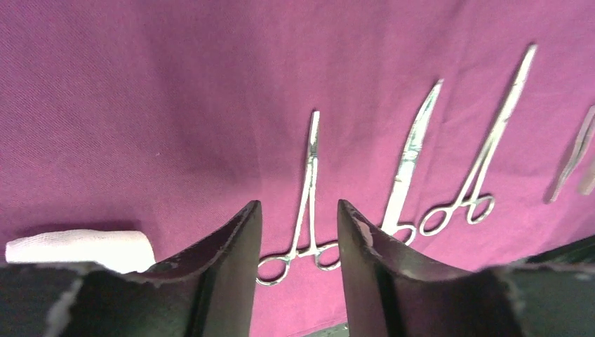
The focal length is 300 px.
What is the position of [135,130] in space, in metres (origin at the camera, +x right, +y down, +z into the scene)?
(-0.067, -0.015, 0.120)

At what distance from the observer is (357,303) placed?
8.8 cm

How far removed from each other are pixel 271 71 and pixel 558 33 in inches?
6.11

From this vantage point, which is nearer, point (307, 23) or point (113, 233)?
point (307, 23)

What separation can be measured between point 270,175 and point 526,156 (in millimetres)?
188

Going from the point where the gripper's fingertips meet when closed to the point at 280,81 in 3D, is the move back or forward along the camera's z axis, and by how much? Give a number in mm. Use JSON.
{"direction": "back", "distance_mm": 22}

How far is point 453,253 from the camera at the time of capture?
269 mm

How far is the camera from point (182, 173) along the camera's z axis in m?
0.14

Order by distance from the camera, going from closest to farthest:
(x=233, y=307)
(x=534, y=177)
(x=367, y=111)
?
(x=233, y=307), (x=367, y=111), (x=534, y=177)

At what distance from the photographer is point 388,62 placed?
13.8 centimetres

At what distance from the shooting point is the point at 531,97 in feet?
0.60

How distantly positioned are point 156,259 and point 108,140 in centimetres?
7.4

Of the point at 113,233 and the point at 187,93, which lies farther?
the point at 113,233

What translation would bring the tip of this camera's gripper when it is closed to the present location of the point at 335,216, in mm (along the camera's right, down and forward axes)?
(22, 11, 40)

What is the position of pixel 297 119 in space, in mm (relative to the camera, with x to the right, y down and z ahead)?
(-2, -23, 140)

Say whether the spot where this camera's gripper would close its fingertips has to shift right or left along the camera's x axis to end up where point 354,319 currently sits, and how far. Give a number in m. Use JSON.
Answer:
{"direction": "right", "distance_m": 0.018}

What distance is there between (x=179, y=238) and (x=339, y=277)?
12.7 cm

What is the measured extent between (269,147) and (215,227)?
0.06m

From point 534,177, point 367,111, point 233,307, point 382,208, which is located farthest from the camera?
point 534,177

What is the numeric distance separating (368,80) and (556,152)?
18.3 cm

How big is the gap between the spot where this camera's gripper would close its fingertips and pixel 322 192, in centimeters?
2.8

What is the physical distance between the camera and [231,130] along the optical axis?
13.3 cm

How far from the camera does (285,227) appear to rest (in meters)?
0.18

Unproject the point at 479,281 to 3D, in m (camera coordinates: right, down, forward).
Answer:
(0.020, 0.013, 0.034)

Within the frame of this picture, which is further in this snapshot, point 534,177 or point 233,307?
point 534,177

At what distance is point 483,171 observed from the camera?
20.9cm

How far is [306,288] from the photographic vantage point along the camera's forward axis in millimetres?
228
